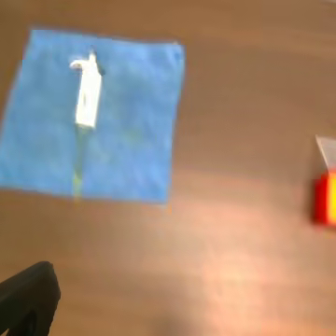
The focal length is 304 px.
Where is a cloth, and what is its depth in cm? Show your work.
Location: (127, 121)
Opposite edges: (6, 105), (175, 127)
Size in pixels = sqrt((175 - 6)^2 + (127 - 105)^2) = 170 px
Actual size: about 29.4 cm
Distance from the camera = focal length * actual size / size in pixels = 304 * 29.4 / 170 = 52.6 cm
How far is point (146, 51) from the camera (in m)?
0.570
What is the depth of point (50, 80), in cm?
53.8
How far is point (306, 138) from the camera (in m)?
0.553
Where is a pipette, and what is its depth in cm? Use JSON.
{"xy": [88, 91], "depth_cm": 51.8}
